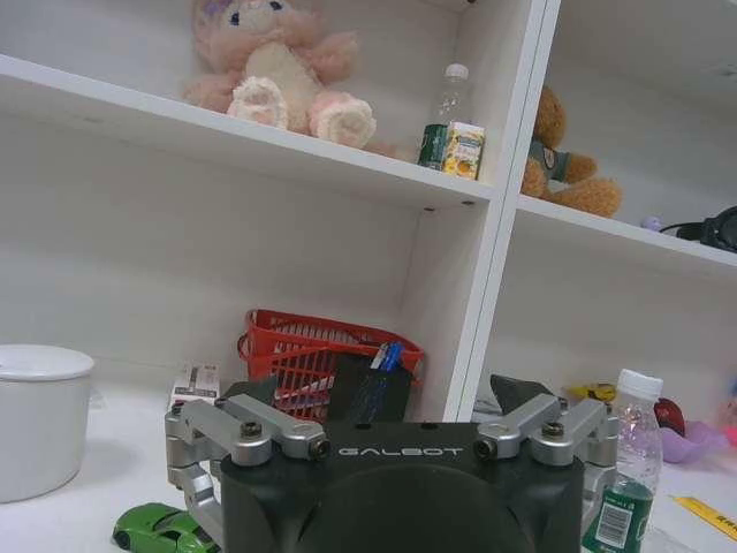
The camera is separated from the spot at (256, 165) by 0.632 m.
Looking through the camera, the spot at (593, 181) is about 0.639 m away.
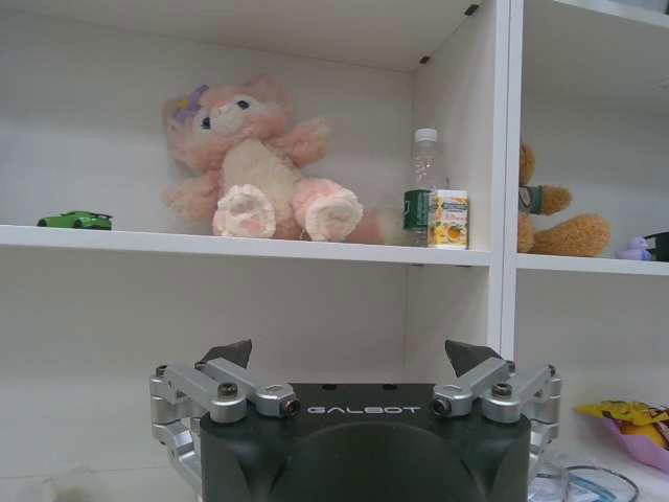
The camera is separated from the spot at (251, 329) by 0.659 m.
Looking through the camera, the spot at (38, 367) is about 0.588 m away.
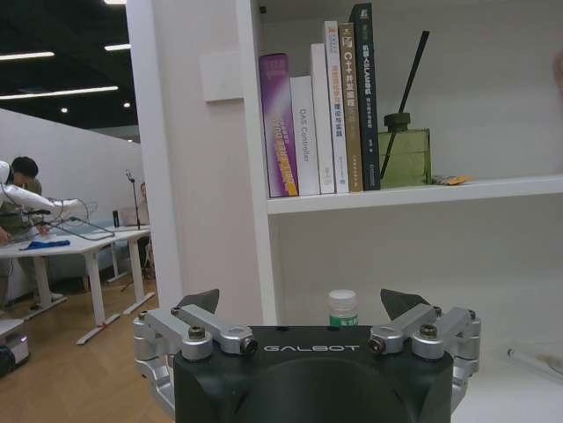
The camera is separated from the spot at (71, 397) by 1.913 m.
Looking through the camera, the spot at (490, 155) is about 0.668 m away.
